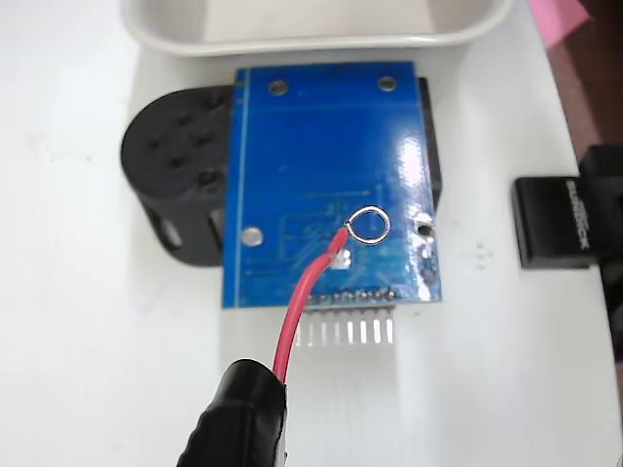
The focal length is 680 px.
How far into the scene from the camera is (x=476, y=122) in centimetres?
38.5

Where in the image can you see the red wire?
(303, 293)

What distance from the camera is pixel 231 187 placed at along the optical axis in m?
0.28

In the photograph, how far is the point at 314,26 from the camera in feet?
1.38

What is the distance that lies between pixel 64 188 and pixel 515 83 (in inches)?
11.25

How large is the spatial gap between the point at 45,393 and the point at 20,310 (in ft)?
0.17

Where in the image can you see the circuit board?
(321,147)

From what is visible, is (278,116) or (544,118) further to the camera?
(544,118)

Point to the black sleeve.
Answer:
(238, 413)

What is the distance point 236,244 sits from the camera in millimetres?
267

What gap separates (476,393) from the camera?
0.31m

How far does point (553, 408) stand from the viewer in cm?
30.7

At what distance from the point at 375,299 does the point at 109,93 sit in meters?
0.25

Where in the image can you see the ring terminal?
(369, 225)

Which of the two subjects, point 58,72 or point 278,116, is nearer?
point 278,116

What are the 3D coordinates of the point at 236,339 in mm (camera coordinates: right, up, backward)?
(-47, -51, -331)

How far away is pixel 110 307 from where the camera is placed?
13.44 inches

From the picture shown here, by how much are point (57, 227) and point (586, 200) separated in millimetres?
300

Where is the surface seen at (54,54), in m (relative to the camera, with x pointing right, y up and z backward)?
(-0.197, 0.131, -0.427)

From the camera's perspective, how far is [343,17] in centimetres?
42.4
